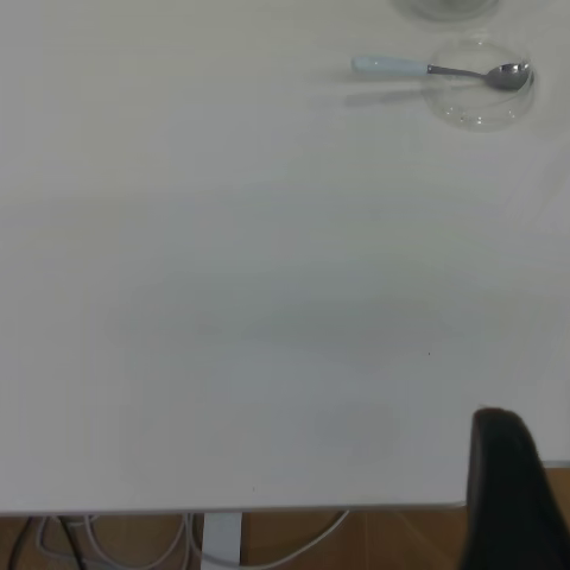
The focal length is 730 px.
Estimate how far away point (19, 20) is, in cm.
60.3
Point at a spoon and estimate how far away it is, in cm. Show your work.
Location: (511, 76)
Edge pixels: (352, 69), (529, 76)
Span in the image = √((529 − 352)² + (76 − 69)²) = 177 px
Real span ≈ 13.9 cm
Depth = focal length × real span ÷ span in the image = 730 × 13.9 ÷ 177 = 57.3 cm
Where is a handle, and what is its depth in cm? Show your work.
Location: (363, 64)
Edge pixels: (351, 63), (426, 69)
Span in the image = √((426 − 351)² + (69 − 63)²) = 75 px
Real span ≈ 5.9 cm
Depth = focal length × real span ÷ span in the image = 730 × 5.9 ÷ 75 = 57.4 cm
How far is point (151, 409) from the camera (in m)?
0.466
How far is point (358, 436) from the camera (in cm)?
45.6
